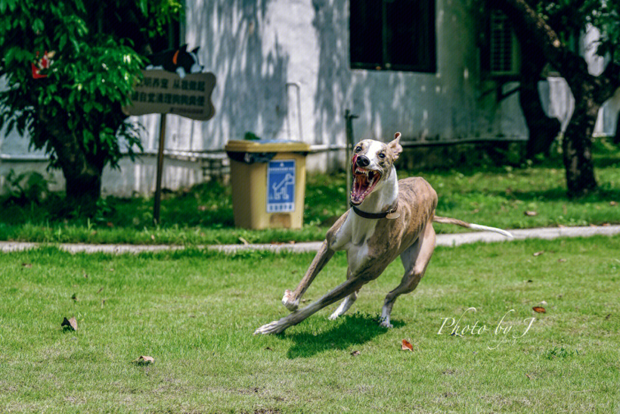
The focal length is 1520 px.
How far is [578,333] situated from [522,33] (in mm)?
22819

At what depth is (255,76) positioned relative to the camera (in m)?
26.9

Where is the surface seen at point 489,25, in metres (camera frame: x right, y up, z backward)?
(4.16, 4.18, -35.09)

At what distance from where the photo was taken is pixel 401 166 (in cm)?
3200

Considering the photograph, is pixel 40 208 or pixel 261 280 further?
pixel 40 208

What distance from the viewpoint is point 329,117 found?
96.2 ft

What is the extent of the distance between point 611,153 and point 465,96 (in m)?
5.83

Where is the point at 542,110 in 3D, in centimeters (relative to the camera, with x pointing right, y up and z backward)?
(540, 223, -3522)

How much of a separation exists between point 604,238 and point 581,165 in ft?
19.8

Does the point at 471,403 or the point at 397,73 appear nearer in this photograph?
the point at 471,403

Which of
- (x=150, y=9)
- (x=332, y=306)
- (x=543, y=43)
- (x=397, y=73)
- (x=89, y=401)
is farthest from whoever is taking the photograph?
(x=397, y=73)

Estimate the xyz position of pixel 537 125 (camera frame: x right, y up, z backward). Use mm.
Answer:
(5273, 1887, -35281)

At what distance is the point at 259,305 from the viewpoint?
12.7 m

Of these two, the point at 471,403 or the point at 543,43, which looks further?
the point at 543,43

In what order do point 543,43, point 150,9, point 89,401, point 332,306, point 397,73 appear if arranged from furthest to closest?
point 397,73 → point 543,43 → point 150,9 → point 332,306 → point 89,401

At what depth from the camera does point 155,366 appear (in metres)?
9.21

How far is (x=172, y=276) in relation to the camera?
47.9 ft

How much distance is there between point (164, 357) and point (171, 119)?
15.7 meters

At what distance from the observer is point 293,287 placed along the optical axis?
14023mm

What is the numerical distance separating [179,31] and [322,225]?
243 inches

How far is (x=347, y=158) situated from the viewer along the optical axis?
18.9 meters

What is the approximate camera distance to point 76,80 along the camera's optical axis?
54.7ft

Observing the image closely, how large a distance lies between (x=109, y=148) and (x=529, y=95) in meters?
17.5
